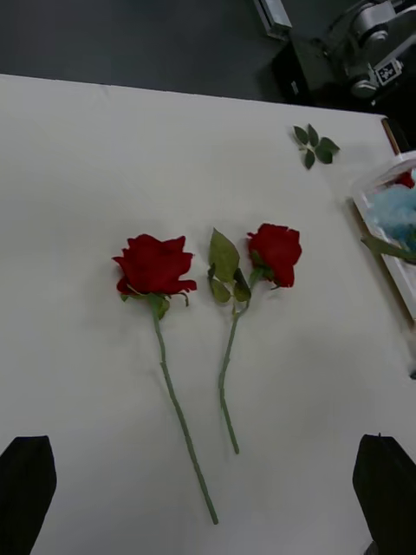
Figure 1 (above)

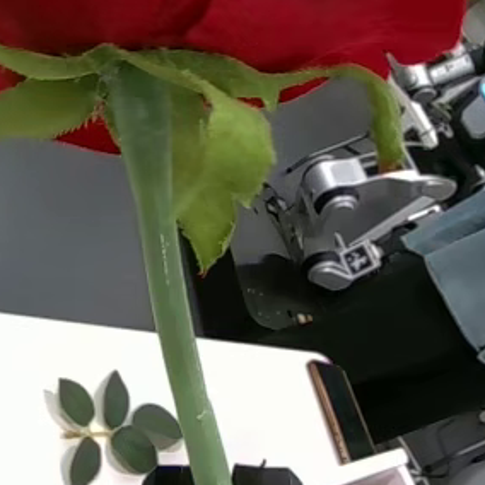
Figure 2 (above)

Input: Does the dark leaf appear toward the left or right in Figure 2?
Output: Left.
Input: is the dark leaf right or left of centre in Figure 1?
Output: Right.
